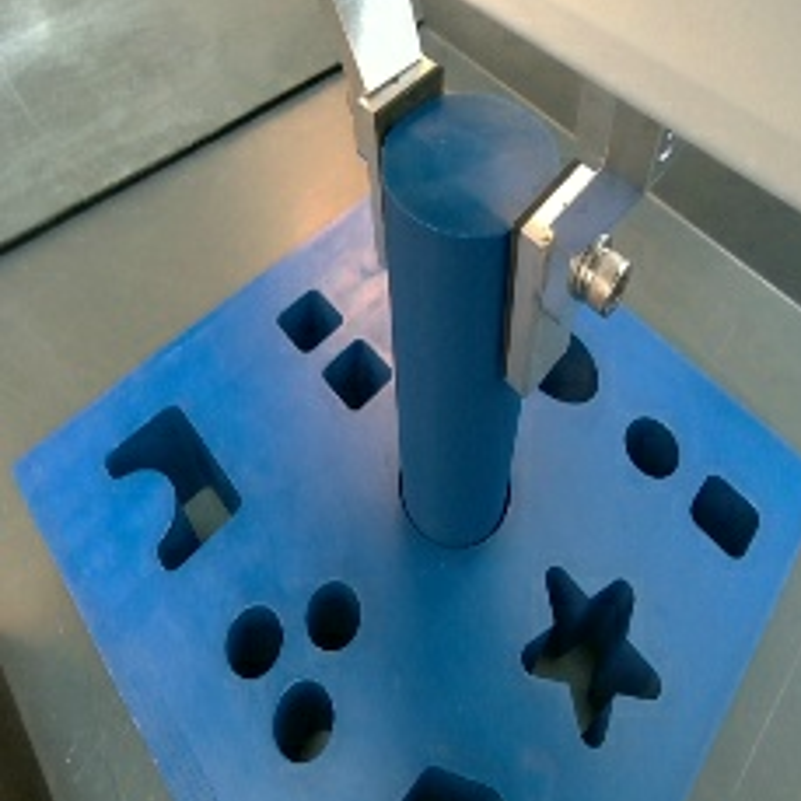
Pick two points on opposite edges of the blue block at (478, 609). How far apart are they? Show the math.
Actual size ≈ 24.8 cm
Edge pixels: (66, 426), (721, 718)
Size in the image = √((721 - 66)² + (718 - 426)²) = 717 px
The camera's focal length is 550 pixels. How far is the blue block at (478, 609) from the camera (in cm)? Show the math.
Distance from the camera = focal length × actual size / size in the image = 550 × 24.8 / 717 = 19.0 cm
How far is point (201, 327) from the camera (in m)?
0.237
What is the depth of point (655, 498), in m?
0.210
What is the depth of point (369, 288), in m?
0.253
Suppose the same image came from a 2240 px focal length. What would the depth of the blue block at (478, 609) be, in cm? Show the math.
Distance from the camera = focal length × actual size / size in the image = 2240 × 24.8 / 717 = 77.5 cm
